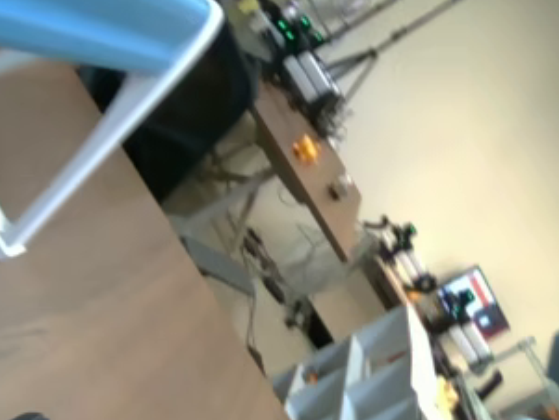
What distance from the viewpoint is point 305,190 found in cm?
200.7

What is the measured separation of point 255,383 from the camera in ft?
2.956

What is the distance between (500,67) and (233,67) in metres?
3.205

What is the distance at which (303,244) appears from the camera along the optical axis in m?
3.598

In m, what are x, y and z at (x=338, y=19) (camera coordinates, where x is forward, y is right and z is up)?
(3.713, 0.374, 1.167)

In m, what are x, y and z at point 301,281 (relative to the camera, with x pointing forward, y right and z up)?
(3.480, 0.137, -0.416)

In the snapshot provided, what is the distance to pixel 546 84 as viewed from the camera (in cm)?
391.3

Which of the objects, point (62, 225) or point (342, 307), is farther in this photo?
point (342, 307)

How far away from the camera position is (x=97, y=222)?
2.440ft

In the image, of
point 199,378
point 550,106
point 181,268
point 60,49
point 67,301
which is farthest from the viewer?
point 550,106

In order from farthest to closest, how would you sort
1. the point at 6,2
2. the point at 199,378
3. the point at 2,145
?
the point at 199,378 > the point at 2,145 > the point at 6,2

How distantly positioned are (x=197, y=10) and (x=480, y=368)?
140.67 inches

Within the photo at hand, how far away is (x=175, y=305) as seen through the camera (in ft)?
2.649

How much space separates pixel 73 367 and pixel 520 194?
3.893 m

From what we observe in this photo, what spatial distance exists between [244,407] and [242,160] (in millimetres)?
2287

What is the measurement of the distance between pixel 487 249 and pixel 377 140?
42.15 inches

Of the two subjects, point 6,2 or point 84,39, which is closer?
point 6,2

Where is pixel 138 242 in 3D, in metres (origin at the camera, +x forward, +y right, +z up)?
(0.809, -0.182, -0.043)

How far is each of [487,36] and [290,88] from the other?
1860 mm

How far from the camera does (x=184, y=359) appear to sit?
755 millimetres

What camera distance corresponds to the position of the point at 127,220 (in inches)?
32.19

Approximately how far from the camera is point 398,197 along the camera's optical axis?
4.035 m

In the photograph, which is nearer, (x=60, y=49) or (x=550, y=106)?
(x=60, y=49)
